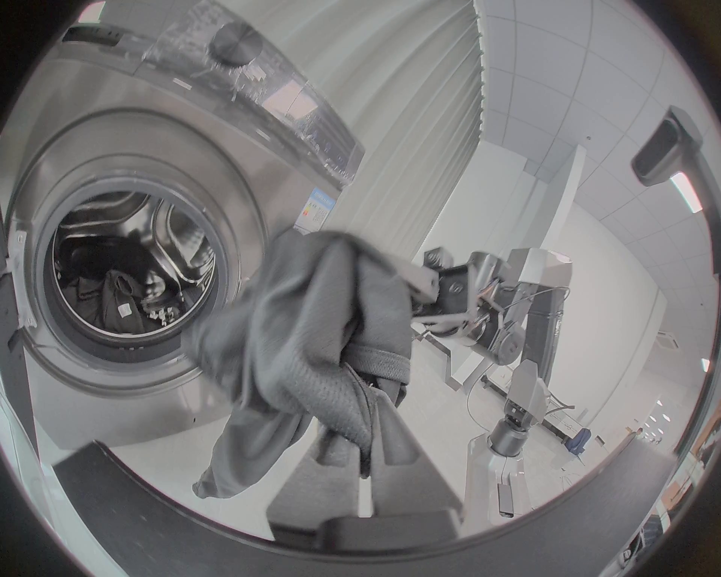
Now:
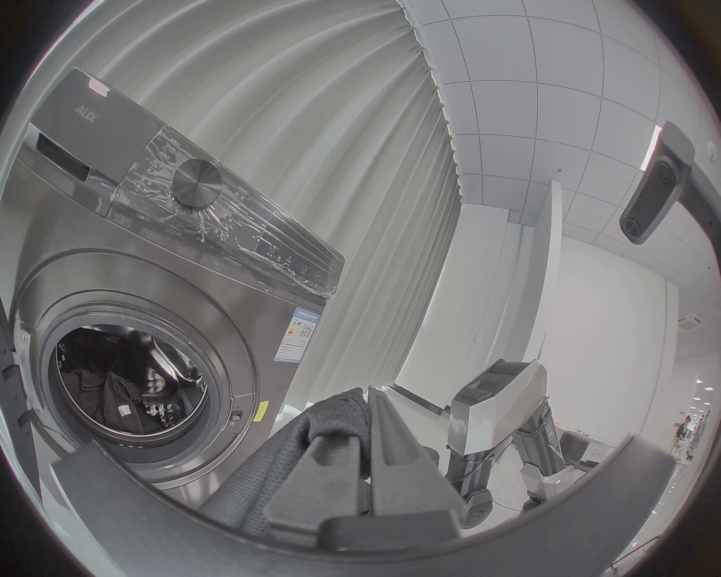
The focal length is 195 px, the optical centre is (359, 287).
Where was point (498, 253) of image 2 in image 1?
[506, 198]
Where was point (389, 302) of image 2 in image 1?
[390, 221]
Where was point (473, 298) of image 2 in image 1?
[472, 236]
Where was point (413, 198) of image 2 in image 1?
[432, 119]
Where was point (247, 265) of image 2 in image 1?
[274, 130]
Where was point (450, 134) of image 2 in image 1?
[482, 65]
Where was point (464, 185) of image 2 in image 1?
[486, 121]
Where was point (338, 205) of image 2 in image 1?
[353, 109]
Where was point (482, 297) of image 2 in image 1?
[480, 237]
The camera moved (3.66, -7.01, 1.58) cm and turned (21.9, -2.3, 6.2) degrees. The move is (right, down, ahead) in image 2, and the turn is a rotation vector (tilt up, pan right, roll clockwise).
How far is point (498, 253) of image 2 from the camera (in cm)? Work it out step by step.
Match in image 1: (506, 198)
Lens distortion: too large to triangulate
Estimated depth ≈ 228.1 cm
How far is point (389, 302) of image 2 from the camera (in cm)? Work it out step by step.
Match in image 1: (390, 221)
Lens distortion: small
With the camera's turn undone = (390, 221) rotated by (-21.9, 2.3, -6.2) degrees = (393, 294)
Parallax in y = 294 - 302 = -8 px, too small to triangulate
Estimated depth ≈ 152.6 cm
